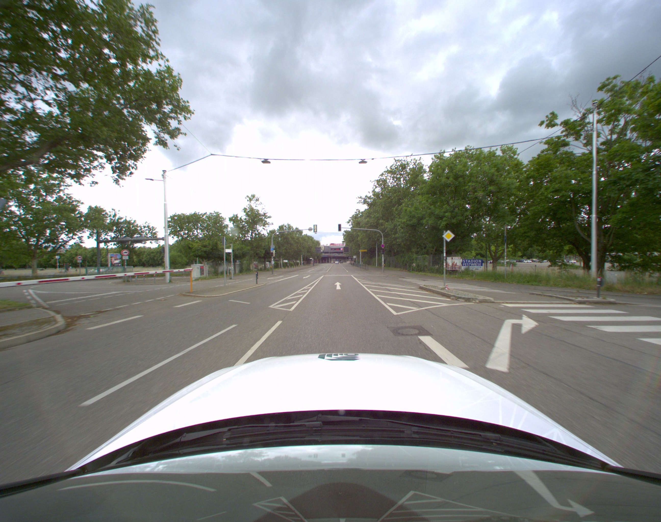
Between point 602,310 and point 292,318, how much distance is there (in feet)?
33.3

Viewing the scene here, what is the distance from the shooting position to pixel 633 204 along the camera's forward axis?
1583cm

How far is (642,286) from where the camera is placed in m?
14.4

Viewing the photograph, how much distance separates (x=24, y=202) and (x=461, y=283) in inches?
1866

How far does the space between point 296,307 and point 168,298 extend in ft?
23.8

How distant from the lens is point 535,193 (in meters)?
22.4

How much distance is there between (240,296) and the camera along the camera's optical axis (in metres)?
11.8

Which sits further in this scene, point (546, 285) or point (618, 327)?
point (546, 285)

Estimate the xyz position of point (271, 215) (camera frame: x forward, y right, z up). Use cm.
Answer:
(3635, -932, 636)

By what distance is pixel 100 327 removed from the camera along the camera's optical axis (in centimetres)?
632

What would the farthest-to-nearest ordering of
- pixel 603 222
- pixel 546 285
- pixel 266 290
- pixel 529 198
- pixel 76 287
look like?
pixel 529 198 → pixel 76 287 → pixel 603 222 → pixel 546 285 → pixel 266 290

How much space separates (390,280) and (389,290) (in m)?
7.65

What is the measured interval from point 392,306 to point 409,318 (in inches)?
73.5

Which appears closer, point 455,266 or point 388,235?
point 455,266

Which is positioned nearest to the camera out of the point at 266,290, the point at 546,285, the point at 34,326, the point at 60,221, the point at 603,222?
the point at 34,326

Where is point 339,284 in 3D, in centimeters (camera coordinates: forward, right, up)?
(1697, 29, -168)

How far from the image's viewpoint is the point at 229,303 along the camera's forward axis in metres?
9.69

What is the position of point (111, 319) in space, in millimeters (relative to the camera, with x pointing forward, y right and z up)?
(7363, -6647, -1757)

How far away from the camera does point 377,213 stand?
40741 mm

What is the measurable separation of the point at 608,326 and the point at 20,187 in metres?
25.9

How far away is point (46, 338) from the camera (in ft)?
18.1

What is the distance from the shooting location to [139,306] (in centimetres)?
955
